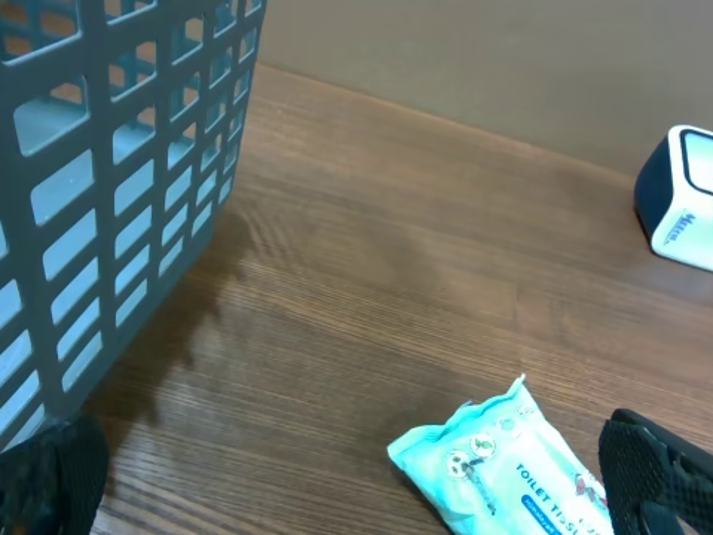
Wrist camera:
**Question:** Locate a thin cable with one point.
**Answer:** not in this picture

**Question:** What's the range from the camera to the surface at (465, 259)? No need to be exact.
**Answer:** 39 cm

**Question:** Is the surface at (33, 338) at a shallower depth than the surface at (176, 150)? True or false?
**Answer:** true

**Question:** Give a pixel on the teal tissue pack, and its distance along the optical axis in centimetres.
**Answer:** (504, 468), 22 cm

